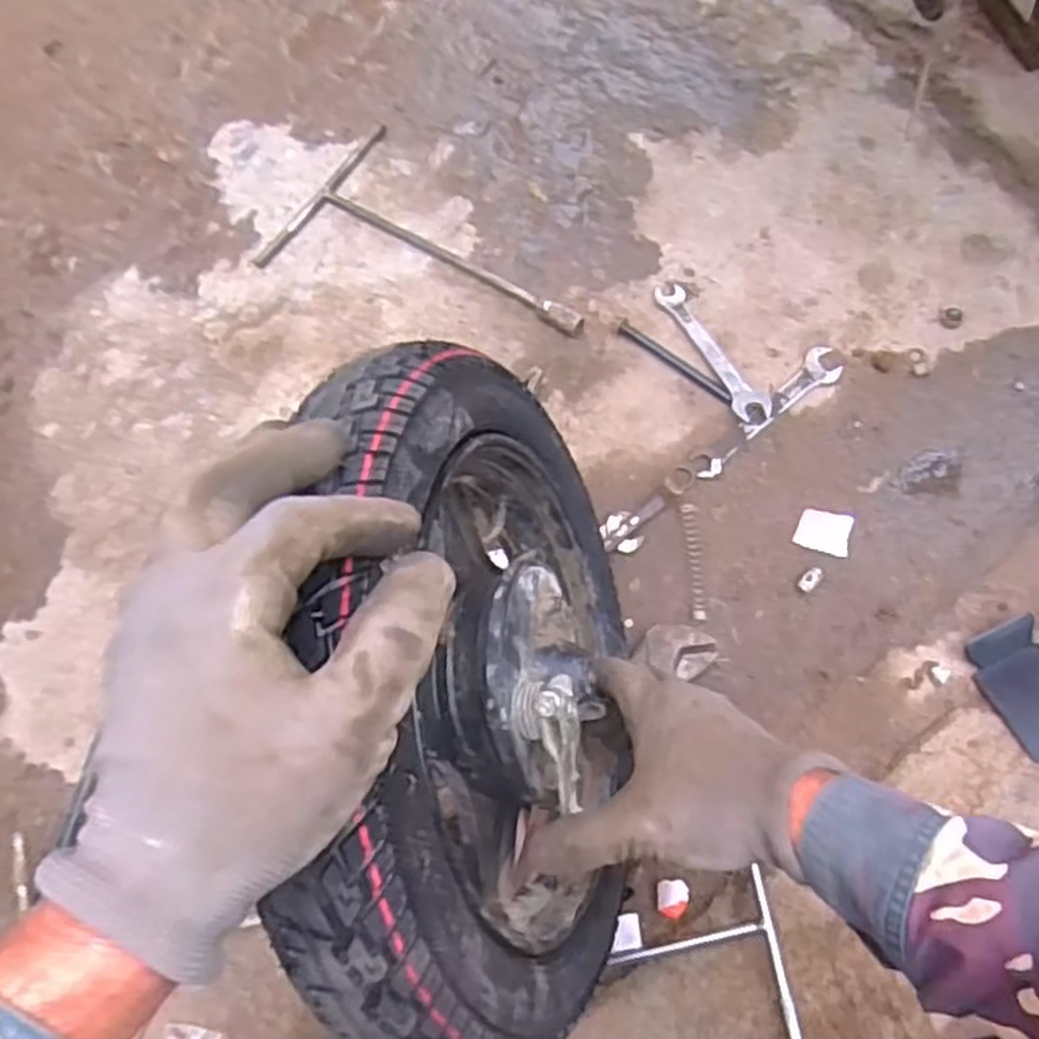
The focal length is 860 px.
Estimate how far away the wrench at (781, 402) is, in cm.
73.2
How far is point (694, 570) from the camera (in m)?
0.69
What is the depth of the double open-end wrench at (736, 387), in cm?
74.5
